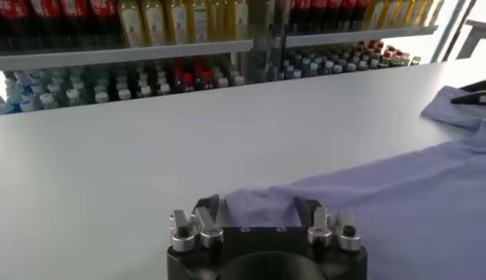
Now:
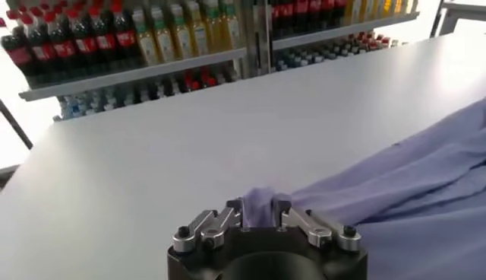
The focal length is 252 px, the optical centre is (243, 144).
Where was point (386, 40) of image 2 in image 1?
[400, 53]
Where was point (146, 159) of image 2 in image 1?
[122, 220]
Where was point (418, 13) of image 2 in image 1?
[436, 27]
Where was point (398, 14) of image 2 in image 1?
[416, 26]
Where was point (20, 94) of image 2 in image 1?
out of view
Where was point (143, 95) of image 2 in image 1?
[120, 82]
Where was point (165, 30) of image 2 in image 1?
[156, 3]
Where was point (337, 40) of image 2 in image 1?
[345, 45]
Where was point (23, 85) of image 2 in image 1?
out of view
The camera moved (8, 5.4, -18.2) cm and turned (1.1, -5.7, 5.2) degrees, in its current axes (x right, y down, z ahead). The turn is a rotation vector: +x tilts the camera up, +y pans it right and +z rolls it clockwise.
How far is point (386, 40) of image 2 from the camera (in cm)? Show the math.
Same point in image 1: (400, 53)
Lens distortion: small
With the camera's turn undone = (400, 53) rotated by (-1.1, 5.7, -5.2) degrees = (426, 37)
Parallax in x = 426 − 386 = 40 px
Pixels from centre = 426 − 243 = 183 px
Depth = (focal length × move right − pixels from centre × move ahead) / parallax = (252 × 8 − 183 × (-18.2)) / 40 = (2016 − (-3330.6)) / 40 = 5346.6 / 40 = 133.7 cm
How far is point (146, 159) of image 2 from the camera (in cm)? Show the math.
Same point in image 1: (122, 220)
Lens distortion: small
With the camera's turn undone = (122, 220) rotated by (-1.1, 5.7, -5.2) degrees = (158, 231)
Parallax in y = 231 − 159 = 72 px
Pixels from centre = 231 − 144 = 87 px
Depth = (focal length × move down − pixels from centre × move ahead) / parallax = (252 × 5.4 − 87 × (-18.2)) / 72 = (1360.8 − (-1583.4)) / 72 = 2944.2 / 72 = 40.9 cm
